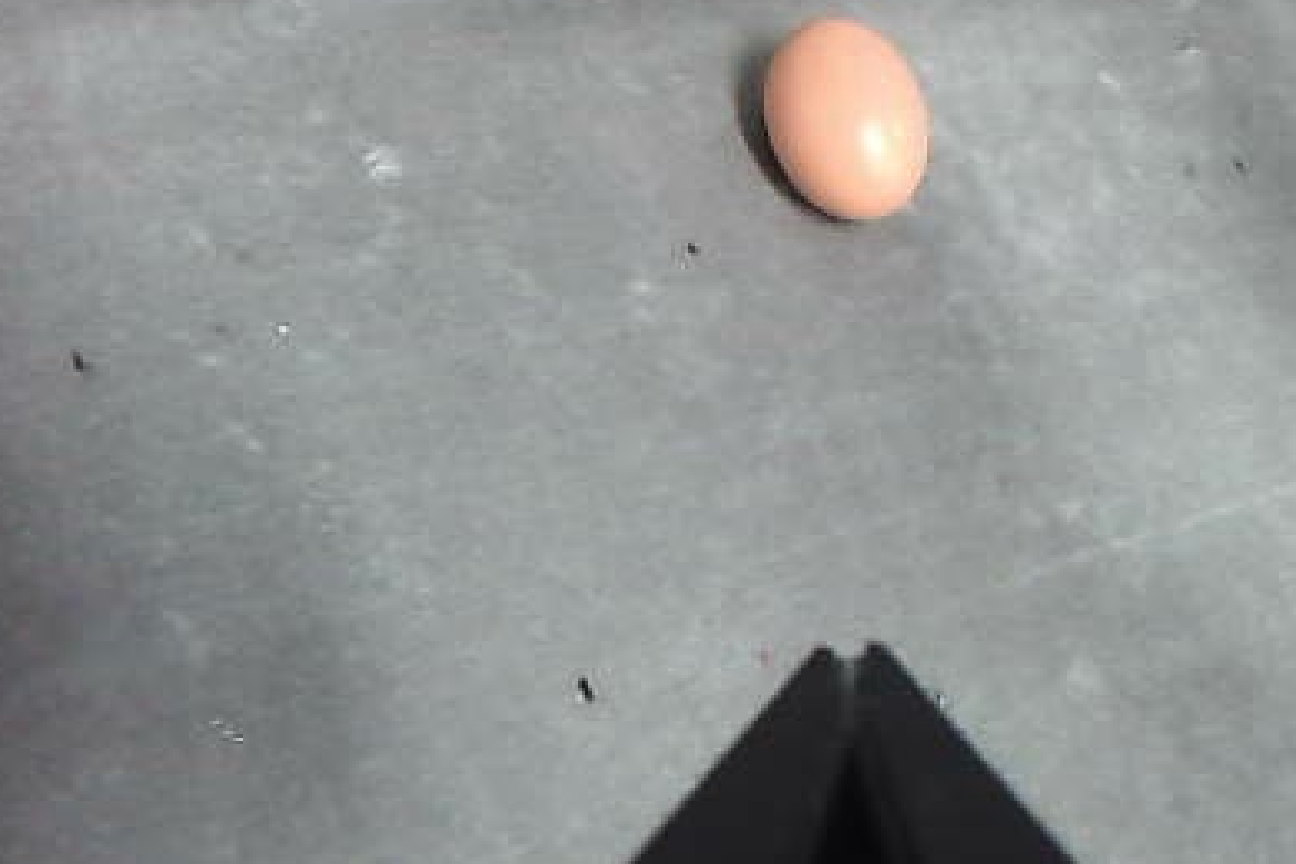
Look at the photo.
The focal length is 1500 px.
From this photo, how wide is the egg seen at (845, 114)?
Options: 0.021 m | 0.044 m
0.044 m
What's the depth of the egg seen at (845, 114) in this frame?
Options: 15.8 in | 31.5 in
15.8 in
